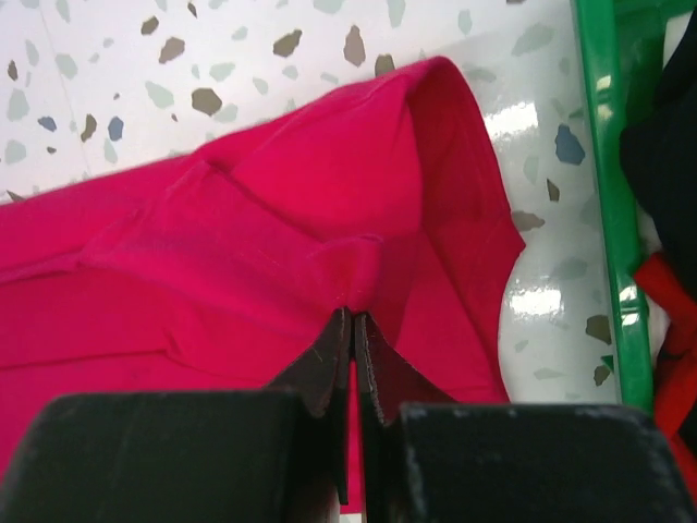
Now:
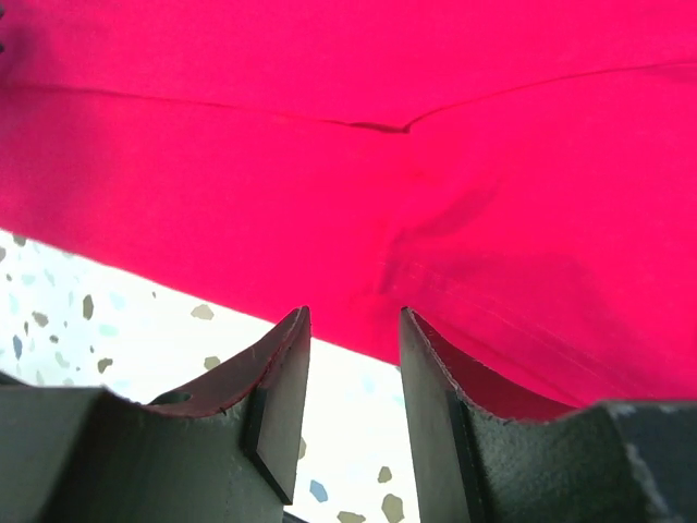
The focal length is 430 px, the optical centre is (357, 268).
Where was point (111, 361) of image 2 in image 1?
out of view
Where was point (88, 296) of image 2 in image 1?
out of view
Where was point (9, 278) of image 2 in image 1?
out of view
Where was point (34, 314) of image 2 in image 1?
out of view
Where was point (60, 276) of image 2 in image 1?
out of view
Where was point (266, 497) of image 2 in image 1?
on the gripper
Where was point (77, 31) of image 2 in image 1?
out of view
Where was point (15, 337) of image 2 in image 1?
out of view
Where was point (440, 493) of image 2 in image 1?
on the gripper
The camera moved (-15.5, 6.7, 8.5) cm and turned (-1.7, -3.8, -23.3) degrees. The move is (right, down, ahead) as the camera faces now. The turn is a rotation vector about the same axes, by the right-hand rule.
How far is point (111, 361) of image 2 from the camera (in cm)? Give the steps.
Match in image 1: out of view, so can't triangulate
Depth by eye: about 33.3 cm
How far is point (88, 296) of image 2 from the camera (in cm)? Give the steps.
Match in image 1: out of view, so can't triangulate
Depth by eye: about 33.6 cm
